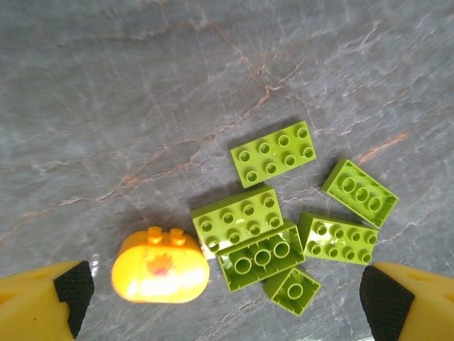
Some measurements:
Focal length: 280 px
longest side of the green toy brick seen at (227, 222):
62 millimetres
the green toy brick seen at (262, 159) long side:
63 millimetres
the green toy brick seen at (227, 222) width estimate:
34 millimetres
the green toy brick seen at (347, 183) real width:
31 millimetres
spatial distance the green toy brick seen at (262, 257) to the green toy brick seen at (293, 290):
41 millimetres
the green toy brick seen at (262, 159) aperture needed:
30 millimetres
